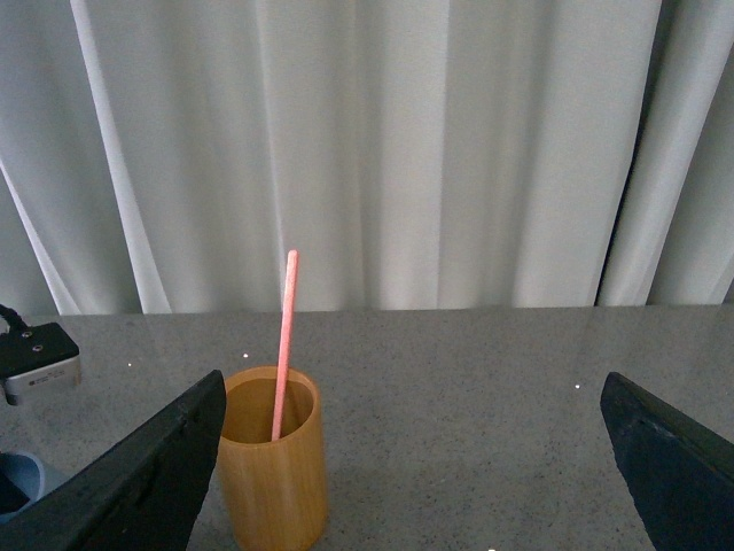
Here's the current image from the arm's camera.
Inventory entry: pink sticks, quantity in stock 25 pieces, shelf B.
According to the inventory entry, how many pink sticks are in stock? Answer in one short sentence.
There are 25 pieces in stock.
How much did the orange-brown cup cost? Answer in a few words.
Can't tell from the photo.
Guess how far the surface at 20,373 is from the lens.
Around 296 mm.
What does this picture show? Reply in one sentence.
An orange-brown cup with a pink stick in it stands on a dark grey surface in front of a pale curtain, with dark gripper fingers at the sides.
How far from the camera would you say the curtain near 459,149 is?
Around 541 mm.
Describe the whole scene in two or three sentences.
A dark grey speckled surface stretches back to a pale grey curtain hanging in folds. An orange-brown cup holding a pink stick stands left of centre, and part of a light blue round object and a black and grey item show at the left edge. Dark gripper fingers reach in from both sides.
